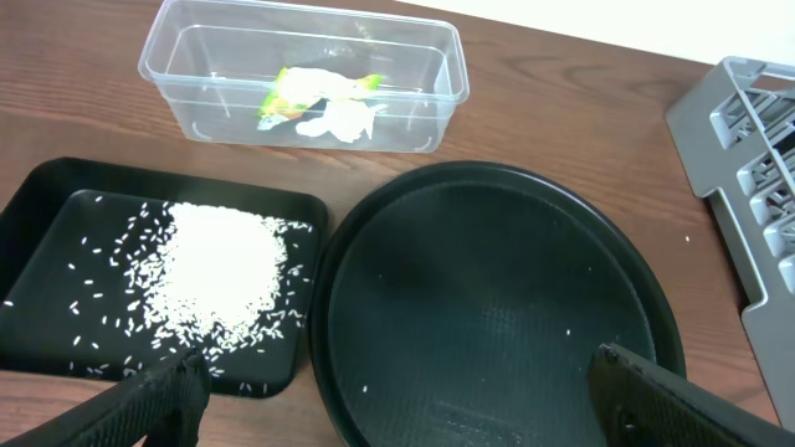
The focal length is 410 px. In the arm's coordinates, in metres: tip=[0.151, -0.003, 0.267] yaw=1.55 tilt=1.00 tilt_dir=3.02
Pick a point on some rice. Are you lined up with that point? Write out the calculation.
Rice: pixel (219, 268)
Spot straight below the gripper: (344, 433)
Offset right in the picture ≈ -0.129 m
Offset up in the picture ≈ 0.138 m
Picture right, in the arm's axes = (cos(yaw), sin(yaw)) = (cos(1.55), sin(1.55)) = (0.021, 1.000)
Picture up, in the arm's axes = (-sin(yaw), cos(yaw)) = (-1.000, 0.021)
Move = offset right × picture right + offset up × picture up = -0.129 × (0.021, 1.000) + 0.138 × (-1.000, 0.021) = (-0.141, -0.126) m
New position = tip + move = (0.151, -0.003) + (-0.141, -0.126) = (0.010, -0.129) m
Length of the move = √((-0.141)² + (-0.126)²) = 0.189 m
Lined up (within 0.02 m)? 0.189 ≥ 0.02, so no
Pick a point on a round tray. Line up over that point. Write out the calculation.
Round tray: pixel (498, 309)
Spot straight below the gripper: (344, 433)
Offset right in the picture ≈ 0.146 m
Offset up in the picture ≈ 0.114 m
Picture right, in the arm's axes = (cos(yaw), sin(yaw)) = (cos(1.55), sin(1.55)) = (0.021, 1.000)
Picture up, in the arm's axes = (-sin(yaw), cos(yaw)) = (-1.000, 0.021)
Move = offset right × picture right + offset up × picture up = 0.146 × (0.021, 1.000) + 0.114 × (-1.000, 0.021) = (-0.111, 0.148) m
New position = tip + move = (0.151, -0.003) + (-0.111, 0.148) = (0.040, 0.145) m
Length of the move = √((-0.111)² + 0.148²) = 0.185 m
Already lined up (within 0.02 m)? 0.185 ≥ 0.02, so no
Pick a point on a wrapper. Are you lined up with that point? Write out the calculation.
Wrapper: pixel (304, 91)
Spot straight below the gripper: (344, 433)
Offset right in the picture ≈ -0.065 m
Offset up in the picture ≈ 0.291 m
Picture right, in the arm's axes = (cos(yaw), sin(yaw)) = (cos(1.55), sin(1.55)) = (0.021, 1.000)
Picture up, in the arm's axes = (-sin(yaw), cos(yaw)) = (-1.000, 0.021)
Move = offset right × picture right + offset up × picture up = -0.065 × (0.021, 1.000) + 0.291 × (-1.000, 0.021) = (-0.292, -0.059) m
New position = tip + move = (0.151, -0.003) + (-0.292, -0.059) = (-0.141, -0.062) m
Length of the move = √((-0.292)² + (-0.059)²) = 0.298 m
Lined up (within 0.02 m)? 0.298 ≥ 0.02, so no
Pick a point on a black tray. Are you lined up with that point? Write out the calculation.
Black tray: pixel (36, 224)
Spot straight below the gripper: (344, 433)
Offset right in the picture ≈ -0.292 m
Offset up in the picture ≈ 0.164 m
Picture right, in the arm's axes = (cos(yaw), sin(yaw)) = (cos(1.55), sin(1.55)) = (0.021, 1.000)
Picture up, in the arm's axes = (-sin(yaw), cos(yaw)) = (-1.000, 0.021)
Move = offset right × picture right + offset up × picture up = -0.292 × (0.021, 1.000) + 0.164 × (-1.000, 0.021) = (-0.170, -0.289) m
New position = tip + move = (0.151, -0.003) + (-0.170, -0.289) = (-0.019, -0.292) m
Length of the move = √((-0.170)² + (-0.289)²) = 0.335 m
Lined up (within 0.02 m)? 0.335 ≥ 0.02, so no
